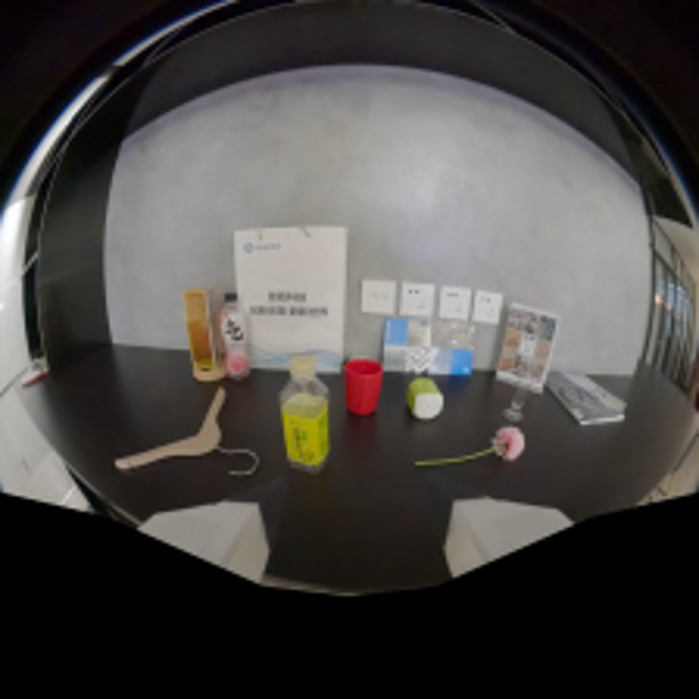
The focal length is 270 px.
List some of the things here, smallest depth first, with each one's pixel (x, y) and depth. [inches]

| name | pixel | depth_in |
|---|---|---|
| yellow drink bottle | [304, 400] | 12.8 |
| pink flower | [510, 441] | 15.0 |
| wooden clothes hanger | [207, 438] | 16.0 |
| red cup | [363, 376] | 18.8 |
| green and white container | [422, 397] | 19.1 |
| clear glass | [516, 413] | 19.5 |
| white paper bag | [291, 282] | 23.6 |

